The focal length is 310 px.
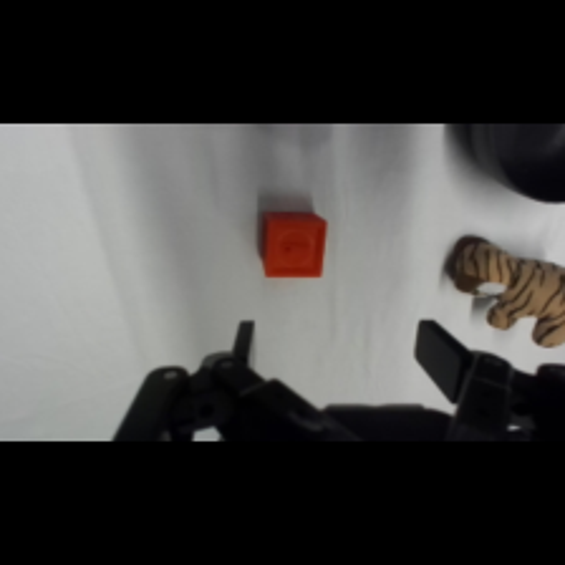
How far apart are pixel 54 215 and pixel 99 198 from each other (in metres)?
0.05

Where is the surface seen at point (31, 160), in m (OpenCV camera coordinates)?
(-0.234, -0.114, 0.284)

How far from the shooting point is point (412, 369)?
16.21 inches

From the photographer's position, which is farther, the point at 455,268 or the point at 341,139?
the point at 455,268

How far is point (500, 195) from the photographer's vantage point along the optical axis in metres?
0.34

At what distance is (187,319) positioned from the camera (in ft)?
1.17

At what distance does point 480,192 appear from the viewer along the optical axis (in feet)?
1.10

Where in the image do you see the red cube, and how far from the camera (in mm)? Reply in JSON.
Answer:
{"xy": [293, 243], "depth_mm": 282}

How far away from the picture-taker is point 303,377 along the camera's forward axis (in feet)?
1.31

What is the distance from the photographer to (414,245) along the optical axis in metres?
0.35

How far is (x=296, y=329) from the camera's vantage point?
37.3cm

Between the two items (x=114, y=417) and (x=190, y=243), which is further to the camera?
(x=114, y=417)

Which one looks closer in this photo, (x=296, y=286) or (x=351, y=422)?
(x=351, y=422)

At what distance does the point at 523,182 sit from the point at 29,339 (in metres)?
0.56

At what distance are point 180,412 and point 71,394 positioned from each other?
368 millimetres

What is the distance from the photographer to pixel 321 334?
37.9 centimetres

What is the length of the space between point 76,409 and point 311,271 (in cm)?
34.7

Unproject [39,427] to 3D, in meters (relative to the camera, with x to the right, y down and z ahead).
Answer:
(-0.311, 0.185, 0.390)
